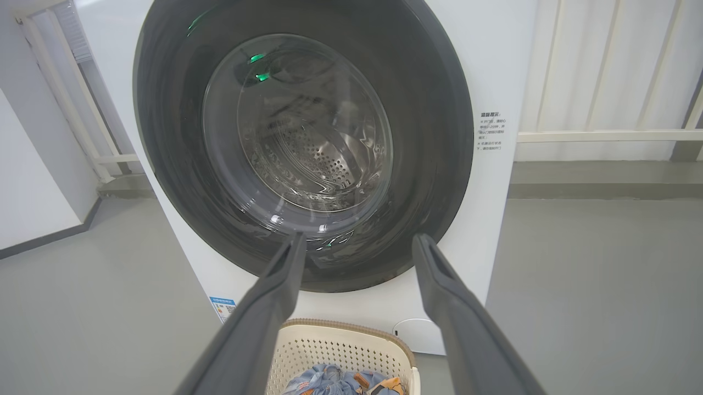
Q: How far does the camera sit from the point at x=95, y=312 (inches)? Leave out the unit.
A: 29.5
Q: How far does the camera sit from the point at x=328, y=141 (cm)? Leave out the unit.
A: 41.5
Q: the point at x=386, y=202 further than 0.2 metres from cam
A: yes
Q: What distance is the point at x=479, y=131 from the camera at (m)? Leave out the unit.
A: 0.319
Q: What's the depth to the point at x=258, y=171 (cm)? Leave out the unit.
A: 46.5
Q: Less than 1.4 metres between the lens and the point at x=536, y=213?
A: yes
